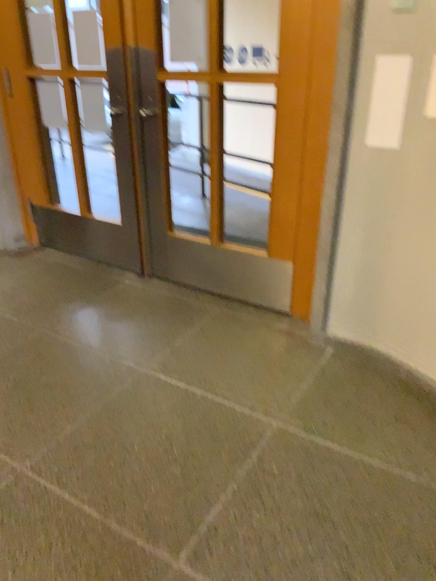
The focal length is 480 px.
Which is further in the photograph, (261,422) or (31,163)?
(31,163)

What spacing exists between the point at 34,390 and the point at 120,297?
0.88 meters

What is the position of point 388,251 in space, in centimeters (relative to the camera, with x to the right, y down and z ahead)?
(74, -14, 208)

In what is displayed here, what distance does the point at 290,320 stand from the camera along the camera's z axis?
2.62 m

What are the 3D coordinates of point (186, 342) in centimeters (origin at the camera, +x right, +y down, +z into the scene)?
(-15, 29, 241)

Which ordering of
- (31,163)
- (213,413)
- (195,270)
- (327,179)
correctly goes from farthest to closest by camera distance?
(31,163), (195,270), (327,179), (213,413)

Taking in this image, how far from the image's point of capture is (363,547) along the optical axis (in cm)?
145

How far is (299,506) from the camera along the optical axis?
5.16ft

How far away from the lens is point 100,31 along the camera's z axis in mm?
2635

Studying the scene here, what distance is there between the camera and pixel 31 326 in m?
2.57

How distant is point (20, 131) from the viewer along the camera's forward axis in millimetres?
3279

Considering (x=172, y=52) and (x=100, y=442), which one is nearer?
(x=100, y=442)

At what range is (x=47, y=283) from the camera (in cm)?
304

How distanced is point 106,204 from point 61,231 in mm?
939

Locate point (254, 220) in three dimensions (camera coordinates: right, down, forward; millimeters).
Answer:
(313, -538, 4062)

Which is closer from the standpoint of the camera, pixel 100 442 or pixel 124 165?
pixel 100 442

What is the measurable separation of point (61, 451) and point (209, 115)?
67.8 inches

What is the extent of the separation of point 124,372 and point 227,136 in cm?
249

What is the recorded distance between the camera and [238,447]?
5.90 ft

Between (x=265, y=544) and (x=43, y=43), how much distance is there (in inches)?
114

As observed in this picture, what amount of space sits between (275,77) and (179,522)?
1888 millimetres

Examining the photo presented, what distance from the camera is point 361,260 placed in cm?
219

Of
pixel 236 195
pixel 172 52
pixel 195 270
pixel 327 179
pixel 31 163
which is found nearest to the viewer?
pixel 327 179
